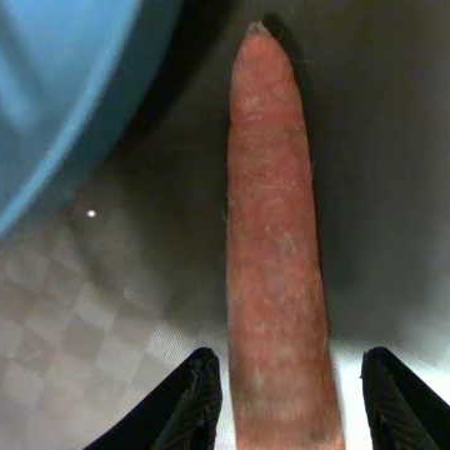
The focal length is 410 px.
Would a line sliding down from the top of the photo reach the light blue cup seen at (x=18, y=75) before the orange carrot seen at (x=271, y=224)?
yes
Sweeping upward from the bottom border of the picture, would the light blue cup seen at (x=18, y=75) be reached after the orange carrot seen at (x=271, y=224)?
yes
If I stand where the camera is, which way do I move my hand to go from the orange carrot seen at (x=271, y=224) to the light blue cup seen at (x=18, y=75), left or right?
left
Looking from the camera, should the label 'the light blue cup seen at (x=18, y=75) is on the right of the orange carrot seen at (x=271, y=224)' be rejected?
yes
